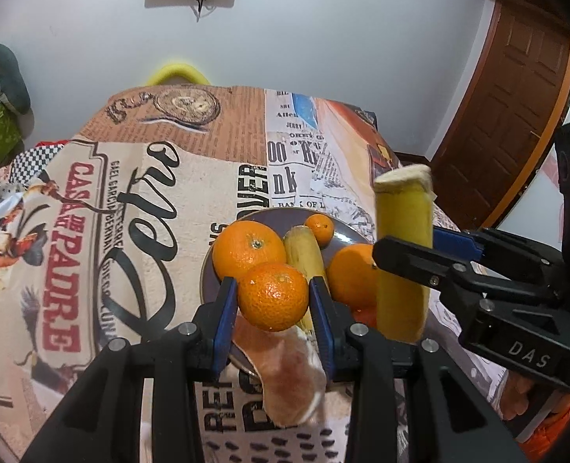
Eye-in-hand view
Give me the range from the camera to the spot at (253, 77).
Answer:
104.7 cm.
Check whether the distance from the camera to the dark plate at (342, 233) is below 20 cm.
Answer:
No.
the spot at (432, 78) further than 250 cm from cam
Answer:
No.
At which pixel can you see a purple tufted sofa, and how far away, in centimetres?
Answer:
I don't see any purple tufted sofa in this image.
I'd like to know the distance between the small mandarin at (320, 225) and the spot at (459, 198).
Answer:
201.3 cm.
